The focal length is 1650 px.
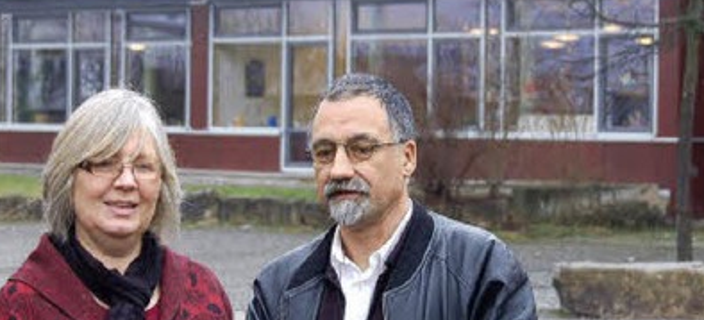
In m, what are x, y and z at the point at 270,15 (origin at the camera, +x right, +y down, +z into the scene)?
(-1.56, -2.78, 31.62)

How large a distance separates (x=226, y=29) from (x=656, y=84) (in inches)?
367

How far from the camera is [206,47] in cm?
3225

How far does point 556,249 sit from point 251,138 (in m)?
12.2

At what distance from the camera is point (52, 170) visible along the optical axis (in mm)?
4062

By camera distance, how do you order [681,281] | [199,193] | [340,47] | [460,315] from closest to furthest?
[460,315], [681,281], [199,193], [340,47]

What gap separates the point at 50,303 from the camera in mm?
3945

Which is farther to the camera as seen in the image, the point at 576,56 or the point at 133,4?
the point at 133,4

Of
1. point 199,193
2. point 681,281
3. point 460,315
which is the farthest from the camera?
point 199,193

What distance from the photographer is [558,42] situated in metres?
27.7

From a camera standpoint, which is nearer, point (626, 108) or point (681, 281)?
point (681, 281)

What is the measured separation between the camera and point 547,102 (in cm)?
2730

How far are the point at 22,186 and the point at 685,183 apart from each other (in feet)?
40.6

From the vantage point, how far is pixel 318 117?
4.12 meters

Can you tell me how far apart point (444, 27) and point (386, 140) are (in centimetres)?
2533

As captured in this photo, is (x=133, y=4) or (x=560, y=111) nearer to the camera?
(x=560, y=111)

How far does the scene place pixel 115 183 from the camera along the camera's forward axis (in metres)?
3.99

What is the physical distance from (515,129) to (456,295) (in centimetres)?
2049

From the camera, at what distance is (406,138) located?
4.14 meters

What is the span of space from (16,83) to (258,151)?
6.65 metres

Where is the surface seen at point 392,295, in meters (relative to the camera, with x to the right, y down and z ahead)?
(0.10, 0.32, 3.95)

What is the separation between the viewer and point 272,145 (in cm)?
3126

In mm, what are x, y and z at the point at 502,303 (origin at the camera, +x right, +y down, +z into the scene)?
(359, 340, 3928)
